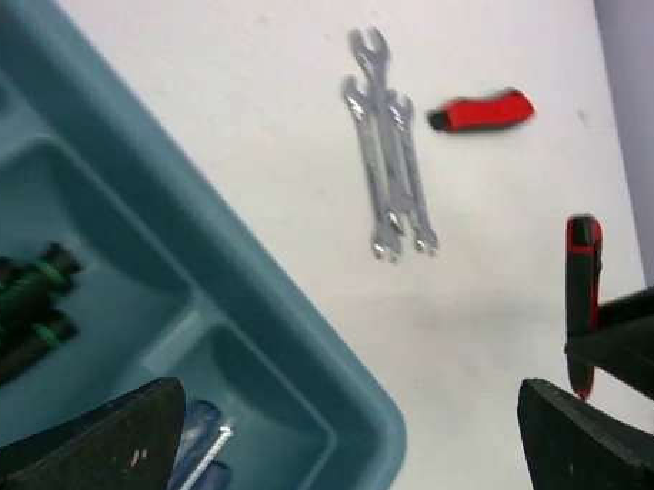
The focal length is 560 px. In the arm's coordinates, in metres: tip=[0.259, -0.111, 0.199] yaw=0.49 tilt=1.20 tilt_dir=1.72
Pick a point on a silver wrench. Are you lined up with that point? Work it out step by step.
Silver wrench: at (387, 245)
Spot straight below the gripper: (112, 412)
Gap right in the image ~ 0.205 m
Gap up in the image ~ 0.142 m
Image right, in the arm's axes = (cos(yaw), sin(yaw)) = (cos(0.49), sin(0.49)) = (0.882, 0.471)
Image up, in the arm's axes = (-sin(yaw), cos(yaw)) = (-0.471, 0.882)
Move = gap right * image right + gap up * image up = 0.205 * (0.882, 0.471) + 0.142 * (-0.471, 0.882) = (0.114, 0.222) m
New position = tip + move = (0.259, -0.111) + (0.114, 0.222) = (0.373, 0.111) m
Length of the move = sqrt(0.114**2 + 0.222**2) = 0.250 m
Lined up (within 0.02 m)? 0.250 >= 0.02, so no
